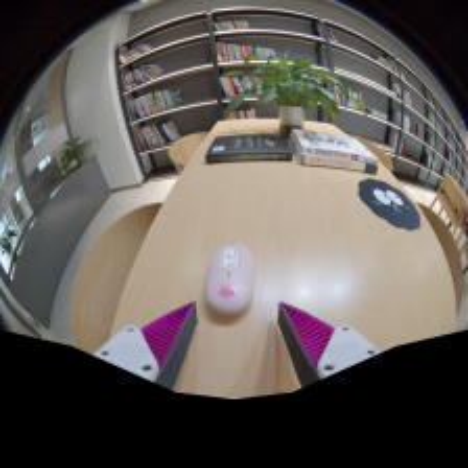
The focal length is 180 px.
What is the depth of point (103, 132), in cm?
149.5
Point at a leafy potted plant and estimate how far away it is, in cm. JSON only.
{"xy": [295, 86], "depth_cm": 39.7}
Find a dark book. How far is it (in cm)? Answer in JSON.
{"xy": [232, 149], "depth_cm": 49.3}
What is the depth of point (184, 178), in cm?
46.2
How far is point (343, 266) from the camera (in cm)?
23.8
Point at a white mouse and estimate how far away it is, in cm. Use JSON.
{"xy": [230, 283], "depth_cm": 20.4}
